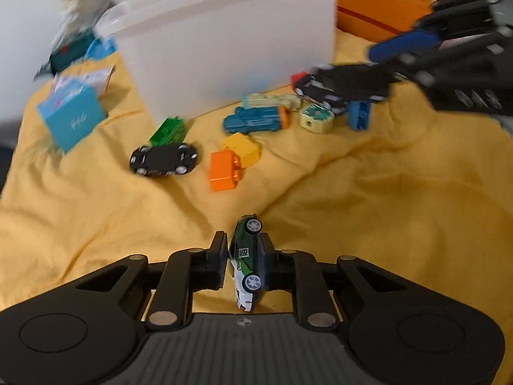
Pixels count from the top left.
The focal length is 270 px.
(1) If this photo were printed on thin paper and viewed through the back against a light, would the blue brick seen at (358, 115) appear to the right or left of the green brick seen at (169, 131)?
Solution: left
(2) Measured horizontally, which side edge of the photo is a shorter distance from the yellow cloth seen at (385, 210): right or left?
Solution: right
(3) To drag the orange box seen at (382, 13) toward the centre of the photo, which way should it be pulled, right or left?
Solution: left
